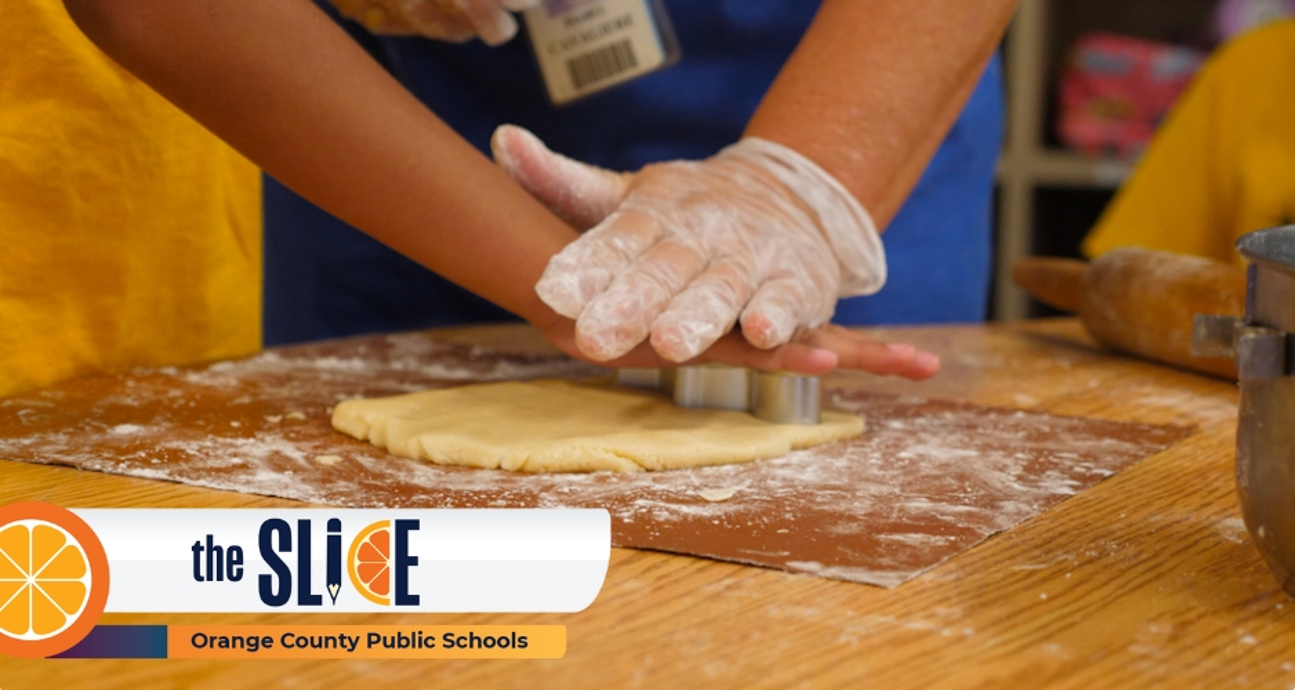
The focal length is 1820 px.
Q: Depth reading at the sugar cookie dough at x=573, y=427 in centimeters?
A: Estimated at 80.6 cm.
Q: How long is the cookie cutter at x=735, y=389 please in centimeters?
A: Probably 9.7 cm.
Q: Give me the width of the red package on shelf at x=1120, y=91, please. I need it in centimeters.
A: Best guess: 16.5 cm.
